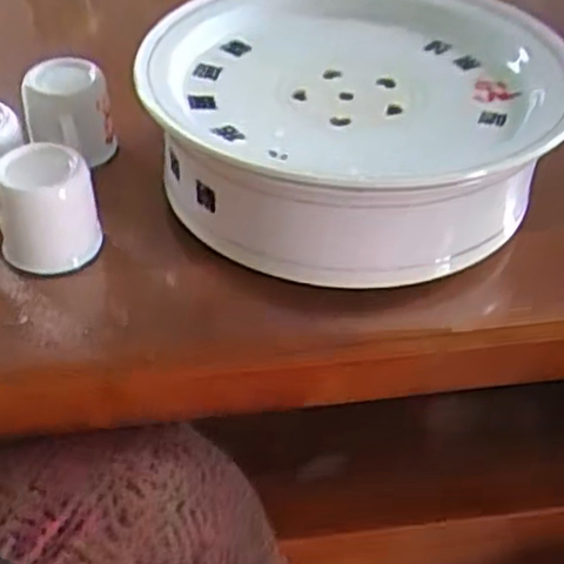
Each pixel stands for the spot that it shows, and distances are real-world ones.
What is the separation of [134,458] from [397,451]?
0.280 meters

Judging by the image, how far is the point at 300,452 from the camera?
0.571m

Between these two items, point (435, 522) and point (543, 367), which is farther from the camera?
point (435, 522)

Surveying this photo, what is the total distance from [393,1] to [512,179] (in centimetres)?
19.5

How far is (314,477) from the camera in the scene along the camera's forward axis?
0.570 meters

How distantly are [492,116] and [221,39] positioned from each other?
0.550 ft

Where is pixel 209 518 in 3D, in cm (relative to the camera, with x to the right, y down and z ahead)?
(-3.7, 12.2, 40.4)

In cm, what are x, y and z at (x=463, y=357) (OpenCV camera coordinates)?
(9.0, 3.8, 41.0)

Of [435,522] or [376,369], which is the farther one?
[435,522]

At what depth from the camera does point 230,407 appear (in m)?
0.401

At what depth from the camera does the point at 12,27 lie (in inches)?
39.90

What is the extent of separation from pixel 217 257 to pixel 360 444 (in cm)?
23.4

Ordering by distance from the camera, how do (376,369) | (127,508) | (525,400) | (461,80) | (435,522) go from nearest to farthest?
1. (127,508)
2. (376,369)
3. (461,80)
4. (435,522)
5. (525,400)

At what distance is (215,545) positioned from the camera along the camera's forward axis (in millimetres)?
413

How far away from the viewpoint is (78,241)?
0.425m

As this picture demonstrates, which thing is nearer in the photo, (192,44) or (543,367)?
(543,367)

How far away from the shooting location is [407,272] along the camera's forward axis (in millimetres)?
411

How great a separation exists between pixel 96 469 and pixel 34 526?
0.040 metres

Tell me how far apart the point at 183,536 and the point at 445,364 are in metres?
0.157

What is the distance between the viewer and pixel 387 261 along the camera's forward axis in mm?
404

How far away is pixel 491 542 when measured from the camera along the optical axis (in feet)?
1.921

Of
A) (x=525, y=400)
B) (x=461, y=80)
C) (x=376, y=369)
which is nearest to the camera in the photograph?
(x=376, y=369)

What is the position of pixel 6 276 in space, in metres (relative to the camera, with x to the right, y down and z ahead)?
(-0.148, -0.003, 0.425)
